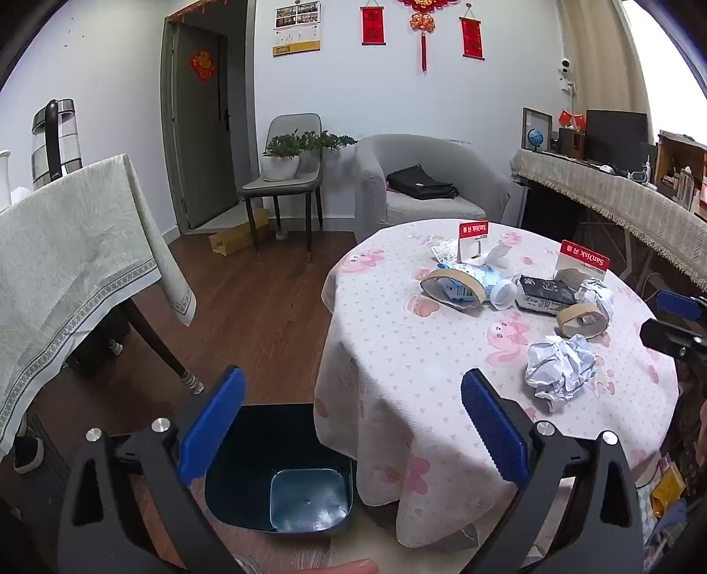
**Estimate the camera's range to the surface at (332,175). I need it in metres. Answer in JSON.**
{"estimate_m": 1.660}

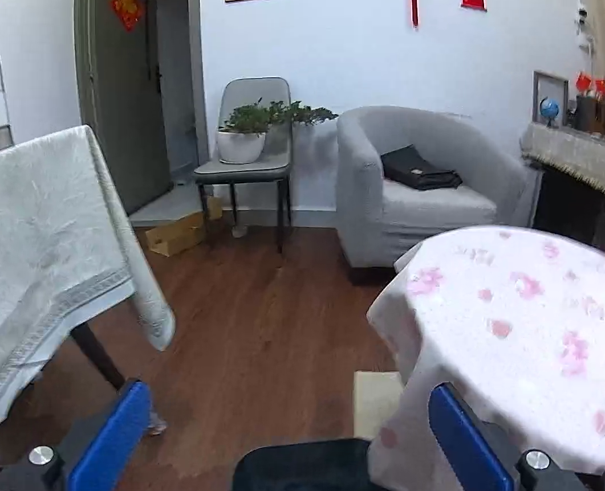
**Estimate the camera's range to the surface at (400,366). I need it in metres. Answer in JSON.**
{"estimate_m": 0.402}

